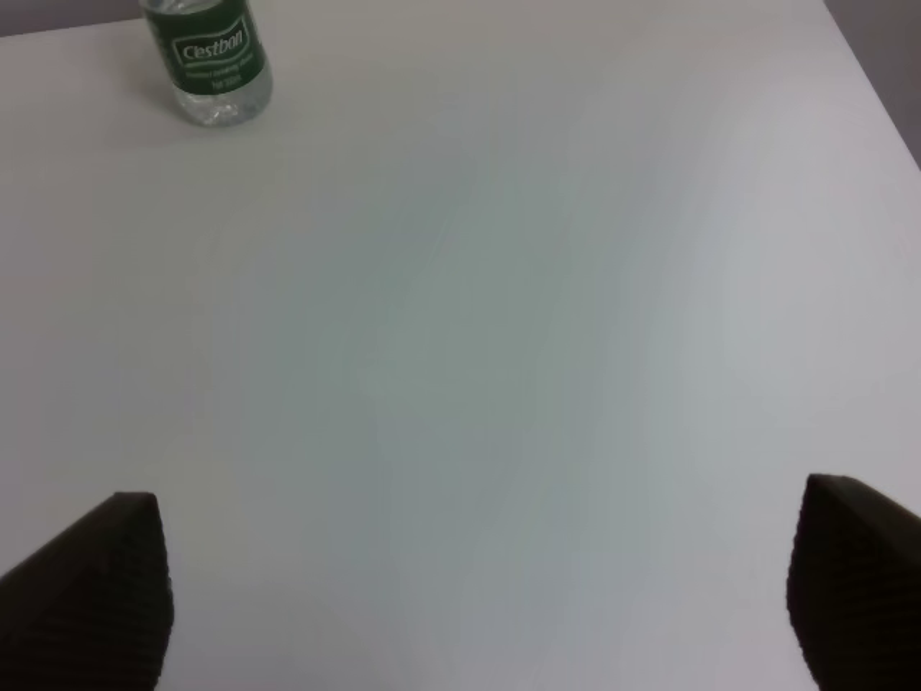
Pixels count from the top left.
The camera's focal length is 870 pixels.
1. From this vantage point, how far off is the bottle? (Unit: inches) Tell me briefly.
Around 17.7 inches.
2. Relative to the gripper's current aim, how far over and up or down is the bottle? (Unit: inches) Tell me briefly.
4.7 inches to the left and 1.3 inches up to line up with the bottle.
